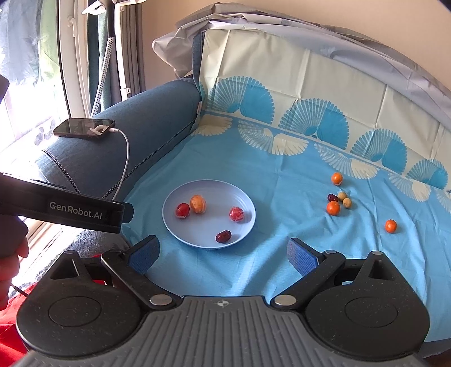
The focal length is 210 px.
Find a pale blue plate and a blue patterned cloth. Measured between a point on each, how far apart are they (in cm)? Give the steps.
Pale blue plate: at (209, 238), depth ≈ 40.9 cm
Blue patterned cloth: at (282, 181), depth ≈ 57.8 cm
Gap in the image plane ≈ 22.8 cm
Depth gap = 57.8 - 40.9 = 16.9 cm
Total distance = sqrt(gap in the image plane^2 + depth gap^2) = sqrt(22.8^2 + 16.9^2) = 28.4 cm
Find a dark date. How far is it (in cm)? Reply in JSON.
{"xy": [223, 236], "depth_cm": 39.9}
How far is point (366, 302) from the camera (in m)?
0.048
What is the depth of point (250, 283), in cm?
34.0
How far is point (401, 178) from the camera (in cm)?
62.1
